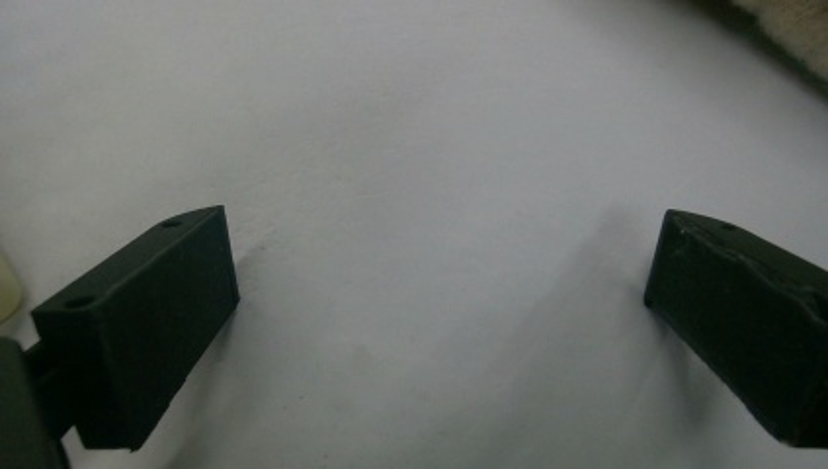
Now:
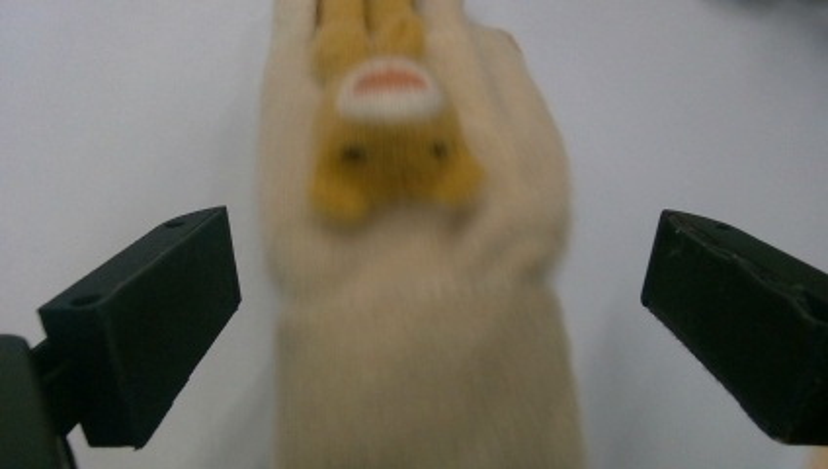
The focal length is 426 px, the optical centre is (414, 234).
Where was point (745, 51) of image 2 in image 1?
out of view
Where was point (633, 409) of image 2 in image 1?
[797, 179]
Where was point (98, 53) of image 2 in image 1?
out of view
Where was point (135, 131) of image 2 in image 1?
out of view
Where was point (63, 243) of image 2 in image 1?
out of view
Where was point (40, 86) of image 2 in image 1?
out of view
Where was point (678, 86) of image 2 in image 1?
out of view
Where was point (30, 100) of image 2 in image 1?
out of view
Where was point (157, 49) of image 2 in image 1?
out of view
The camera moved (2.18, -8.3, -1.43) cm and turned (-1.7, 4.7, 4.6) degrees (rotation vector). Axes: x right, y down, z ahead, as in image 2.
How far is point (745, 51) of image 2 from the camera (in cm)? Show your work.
In image 1: out of view, so can't triangulate
Depth by eye ≈ 19.9 cm
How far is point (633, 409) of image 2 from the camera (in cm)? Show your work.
In image 1: (797, 179)
Lens distortion: small
With the camera's turn undone = (797, 179) rotated by (1.7, -4.7, -4.6) degrees = (734, 143)
Disparity in y = 143 - 409 = -266 px
Pixels from centre = 143 - 234 = -91 px
Depth = (focal length · move down - pixels from centre · move ahead) / disparity = (426 · (-8.3) - (-91) · (-1.43)) / (-266) = (-3535.8 - 130.13) / (-266) = -3665.93 / (-266) = 13.8 cm
